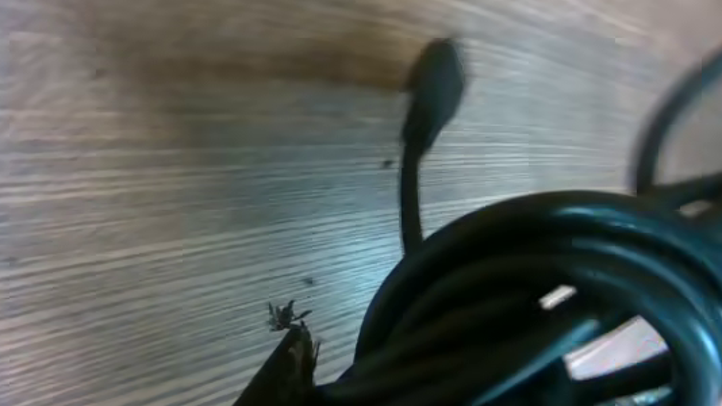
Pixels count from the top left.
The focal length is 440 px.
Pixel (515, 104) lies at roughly 19 centimetres from the camera.
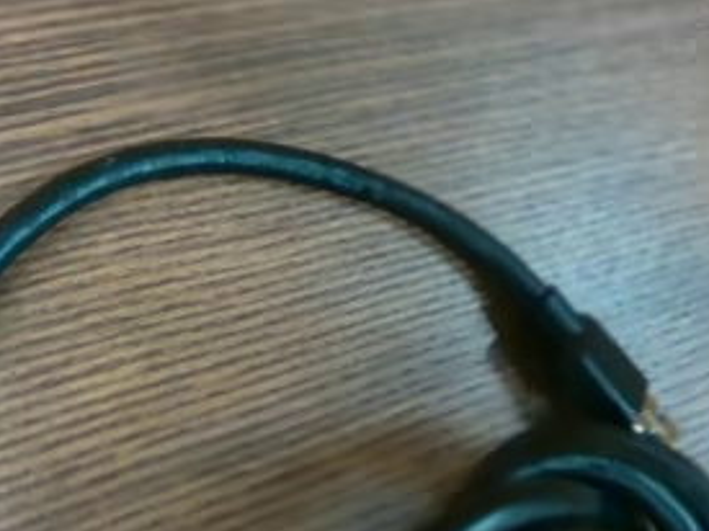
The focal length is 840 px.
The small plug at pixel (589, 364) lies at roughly 15 centimetres from the camera.
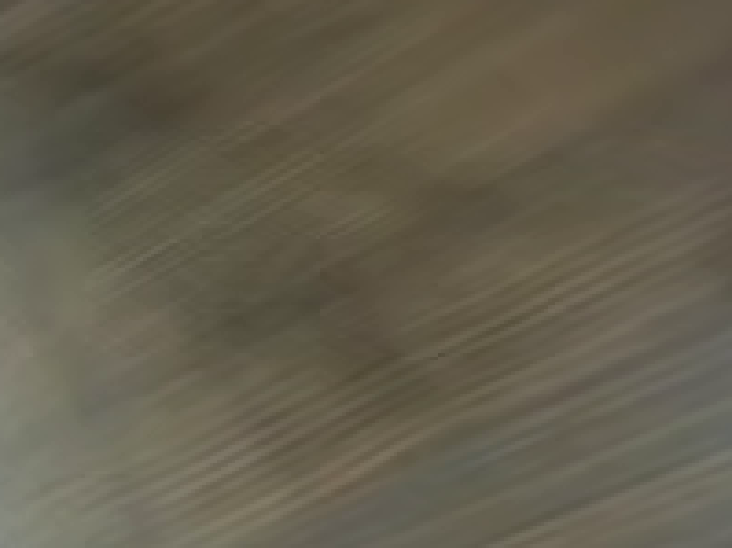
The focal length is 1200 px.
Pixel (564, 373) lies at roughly 31 centimetres from the camera.
